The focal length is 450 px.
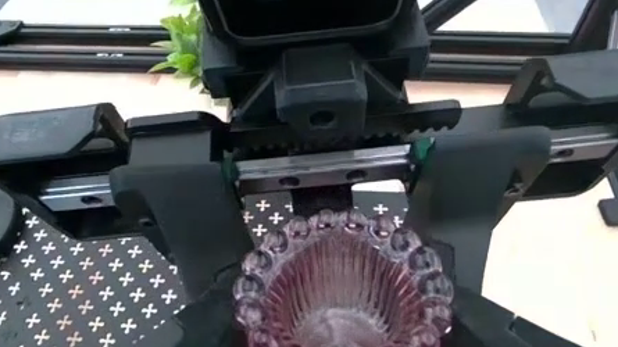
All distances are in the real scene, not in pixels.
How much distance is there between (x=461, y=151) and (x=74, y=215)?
0.372 feet

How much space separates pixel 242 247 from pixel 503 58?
502 mm

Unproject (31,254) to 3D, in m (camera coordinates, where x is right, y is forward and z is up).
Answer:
(-0.145, 0.226, -0.042)

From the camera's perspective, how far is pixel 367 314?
0.292 ft

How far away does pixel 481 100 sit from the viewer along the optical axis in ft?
1.654

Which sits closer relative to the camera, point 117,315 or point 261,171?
point 261,171

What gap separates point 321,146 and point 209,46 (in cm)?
3.9

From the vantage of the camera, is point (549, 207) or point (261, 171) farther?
point (549, 207)

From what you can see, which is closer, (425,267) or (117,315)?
(425,267)

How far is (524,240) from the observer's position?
38.6cm

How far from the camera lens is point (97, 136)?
112 millimetres

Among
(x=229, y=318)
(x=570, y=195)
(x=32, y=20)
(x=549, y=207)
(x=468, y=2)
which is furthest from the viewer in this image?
(x=32, y=20)

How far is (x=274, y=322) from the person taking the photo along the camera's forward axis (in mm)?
82

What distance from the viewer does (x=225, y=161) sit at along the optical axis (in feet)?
0.379

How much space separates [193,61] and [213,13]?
27.3 centimetres

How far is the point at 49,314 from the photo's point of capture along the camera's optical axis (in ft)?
0.668

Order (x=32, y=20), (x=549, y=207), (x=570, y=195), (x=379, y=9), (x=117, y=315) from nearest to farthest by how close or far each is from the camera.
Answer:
(x=379, y=9) < (x=570, y=195) < (x=117, y=315) < (x=549, y=207) < (x=32, y=20)

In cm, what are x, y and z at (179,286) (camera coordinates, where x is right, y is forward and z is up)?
(-6.3, 21.3, -5.5)

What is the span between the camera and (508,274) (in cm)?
36.6

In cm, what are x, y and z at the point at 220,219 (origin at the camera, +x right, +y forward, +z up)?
(-2.3, 11.4, -1.2)

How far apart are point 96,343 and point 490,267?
0.302 meters

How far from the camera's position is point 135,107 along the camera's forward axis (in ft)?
1.668

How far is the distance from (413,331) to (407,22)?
75 millimetres
